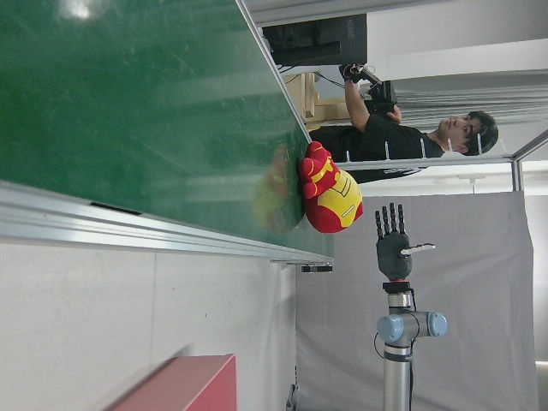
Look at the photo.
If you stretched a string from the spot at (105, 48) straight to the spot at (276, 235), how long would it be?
~408 mm
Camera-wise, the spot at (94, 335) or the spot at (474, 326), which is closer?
the spot at (94, 335)
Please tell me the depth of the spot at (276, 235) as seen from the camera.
~580 mm
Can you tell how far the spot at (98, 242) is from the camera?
~197 mm
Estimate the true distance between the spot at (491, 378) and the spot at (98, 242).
~1708 mm
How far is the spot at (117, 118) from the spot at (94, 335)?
~369 mm
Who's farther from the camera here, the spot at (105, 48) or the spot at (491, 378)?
the spot at (491, 378)
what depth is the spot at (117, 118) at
~210 mm
